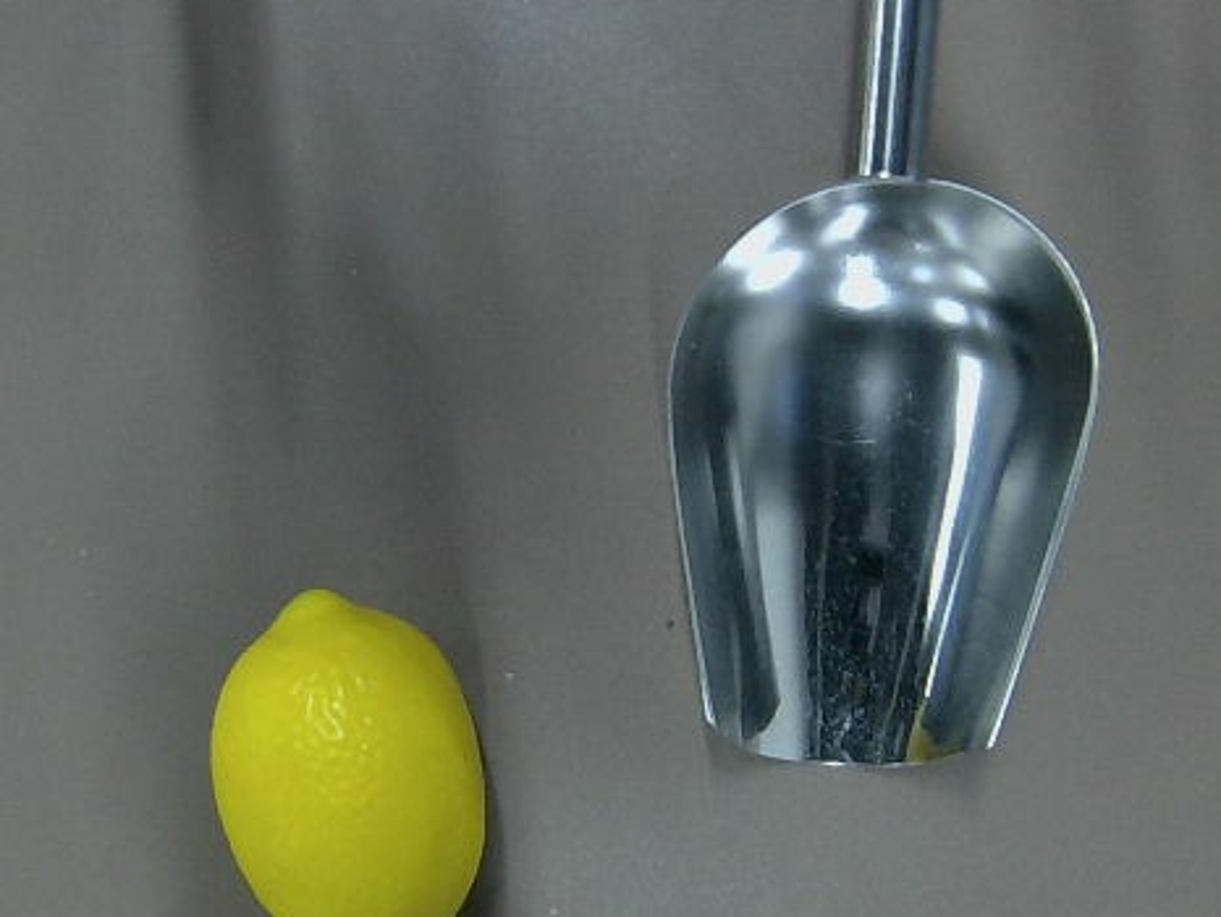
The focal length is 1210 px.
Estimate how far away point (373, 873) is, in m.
0.275
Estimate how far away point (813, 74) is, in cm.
33.0
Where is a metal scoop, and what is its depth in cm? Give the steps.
Position in the image: (879, 472)
Opposite edges: (716, 267), (1097, 376)
Span in the image = √((1097 − 716)² + (376 − 267)²) = 396 px
Real span ≈ 9.1 cm
Distance from the camera = focal length × real span / span in the image = 1210 × 9.1 / 396 = 27.8 cm
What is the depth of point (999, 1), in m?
0.324
